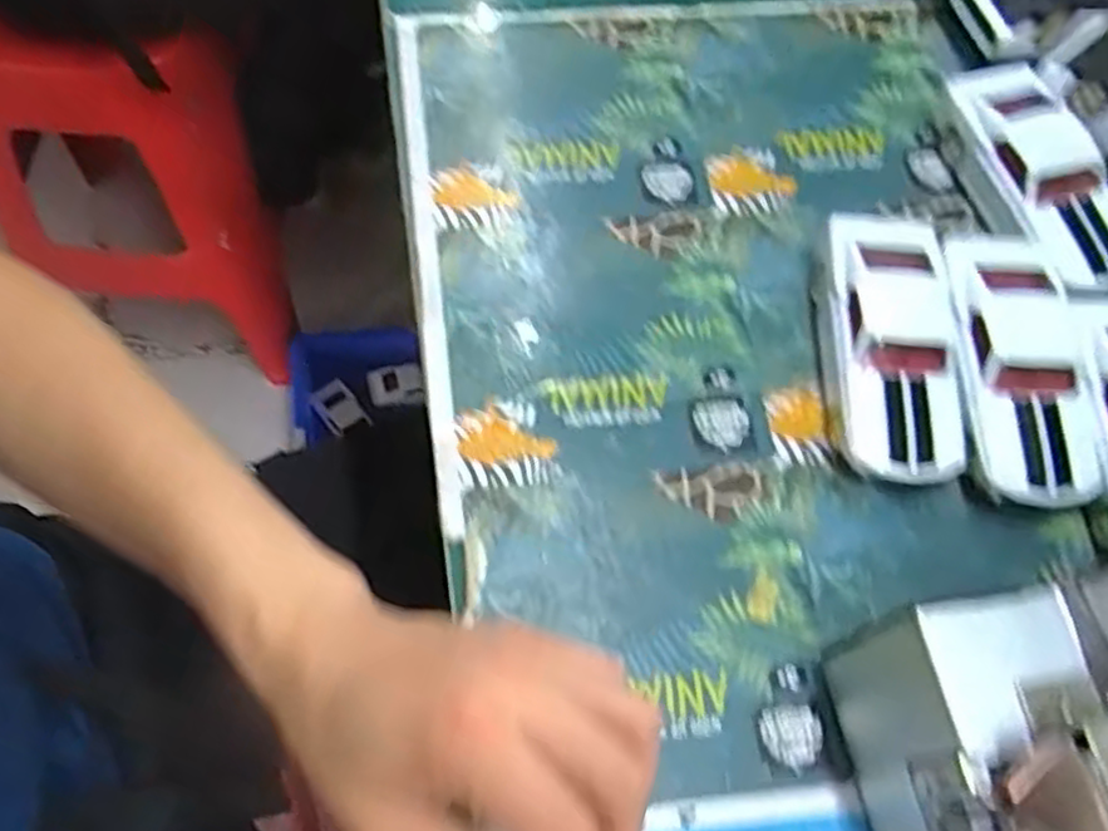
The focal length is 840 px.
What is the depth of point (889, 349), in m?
0.362
